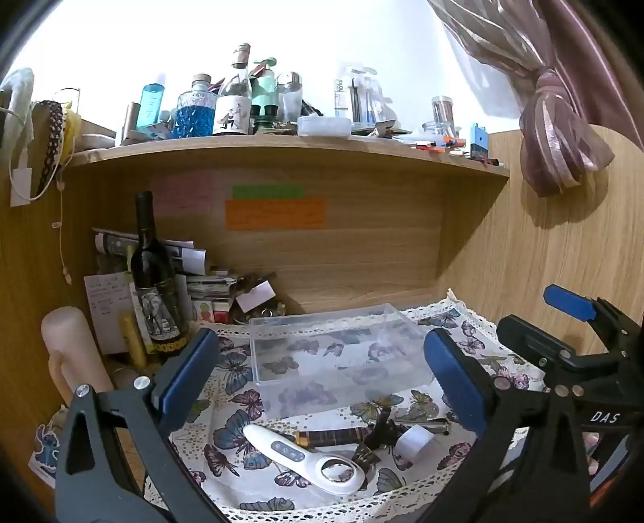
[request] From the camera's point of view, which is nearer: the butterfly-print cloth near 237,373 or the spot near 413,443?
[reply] the spot near 413,443
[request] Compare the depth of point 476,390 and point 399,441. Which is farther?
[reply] point 399,441
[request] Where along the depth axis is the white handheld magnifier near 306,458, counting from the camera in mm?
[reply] around 189 millimeters
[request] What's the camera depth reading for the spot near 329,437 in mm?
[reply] around 231 millimeters
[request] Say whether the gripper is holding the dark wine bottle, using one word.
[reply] No
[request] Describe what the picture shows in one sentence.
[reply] Black gripper jaws with blue pads reach toward a wooden corner unit with a clear plastic tray and small items on a butterfly-print cloth, a dark wine bottle to the left, and assorted bottles on a shelf above.
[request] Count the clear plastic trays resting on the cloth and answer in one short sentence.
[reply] There is one clear plastic tray on the cloth.
